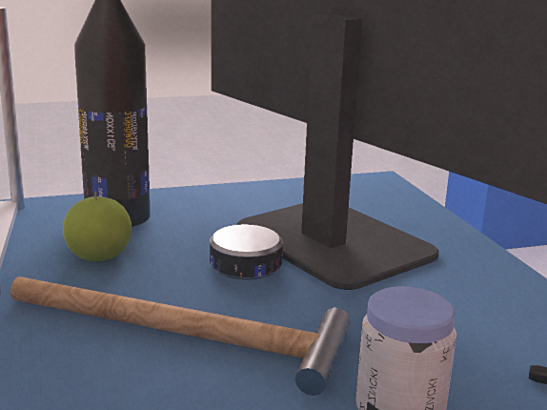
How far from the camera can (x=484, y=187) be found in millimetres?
2806

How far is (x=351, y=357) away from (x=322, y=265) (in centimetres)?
17.3

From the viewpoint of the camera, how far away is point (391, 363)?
55.8cm

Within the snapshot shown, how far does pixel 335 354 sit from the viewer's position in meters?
0.655

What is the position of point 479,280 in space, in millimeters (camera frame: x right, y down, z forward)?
(234, 86, 840)

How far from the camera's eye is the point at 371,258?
33.88 inches

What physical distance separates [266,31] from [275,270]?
0.319 m

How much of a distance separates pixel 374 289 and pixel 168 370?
26.7cm

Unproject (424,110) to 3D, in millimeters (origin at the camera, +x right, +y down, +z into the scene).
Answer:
(156, -98, 759)

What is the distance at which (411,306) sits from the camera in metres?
0.573

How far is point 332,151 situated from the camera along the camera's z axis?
84.6 cm

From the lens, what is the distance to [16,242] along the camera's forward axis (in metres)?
0.891

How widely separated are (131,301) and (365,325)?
0.823 ft

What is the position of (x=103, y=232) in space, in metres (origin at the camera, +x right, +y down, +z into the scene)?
(-0.192, 0.031, 0.811)

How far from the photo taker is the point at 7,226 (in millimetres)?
908

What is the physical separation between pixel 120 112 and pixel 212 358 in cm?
36.1

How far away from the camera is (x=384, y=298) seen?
1.913 feet
